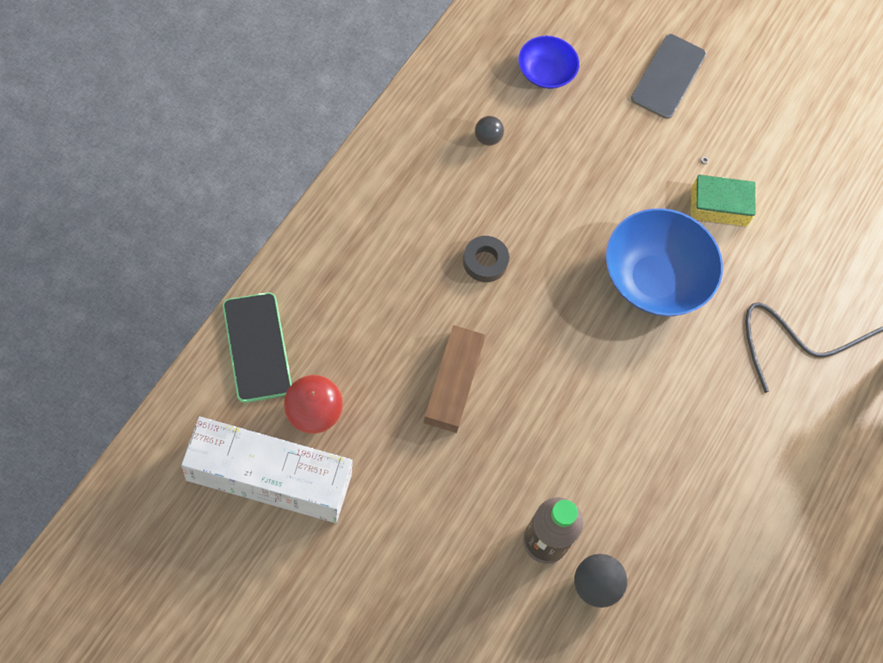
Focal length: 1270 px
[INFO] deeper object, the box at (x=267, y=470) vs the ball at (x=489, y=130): The ball.
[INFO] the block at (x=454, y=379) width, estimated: 0.05m.
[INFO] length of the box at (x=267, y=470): 0.20m.
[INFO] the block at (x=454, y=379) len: 0.14m.
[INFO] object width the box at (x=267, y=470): 0.08m.
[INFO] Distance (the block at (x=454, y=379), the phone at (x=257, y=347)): 0.27m.
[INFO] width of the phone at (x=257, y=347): 0.07m.
